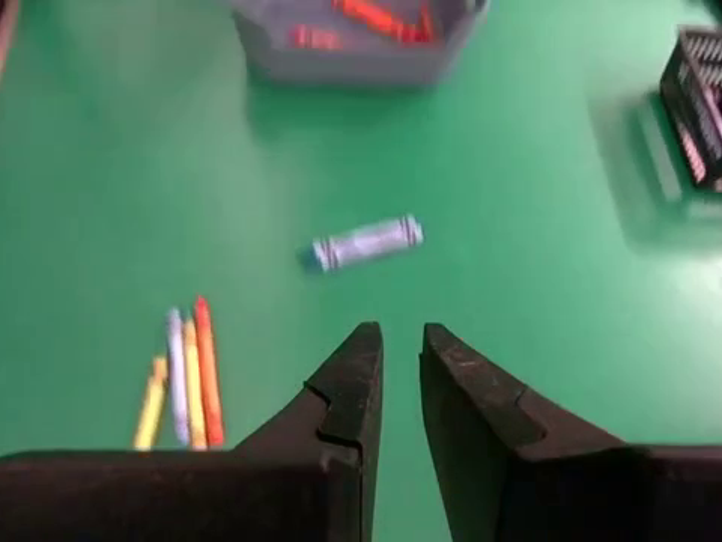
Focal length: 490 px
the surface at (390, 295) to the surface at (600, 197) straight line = 200 millimetres.
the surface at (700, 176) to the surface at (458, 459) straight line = 428 millimetres.
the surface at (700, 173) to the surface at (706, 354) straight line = 155 millimetres.
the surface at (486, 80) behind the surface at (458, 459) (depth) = 365 millimetres.
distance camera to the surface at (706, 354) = 342 millimetres.
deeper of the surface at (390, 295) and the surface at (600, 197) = The surface at (600, 197).
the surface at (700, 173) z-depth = 399 millimetres.
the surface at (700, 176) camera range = 400 millimetres.
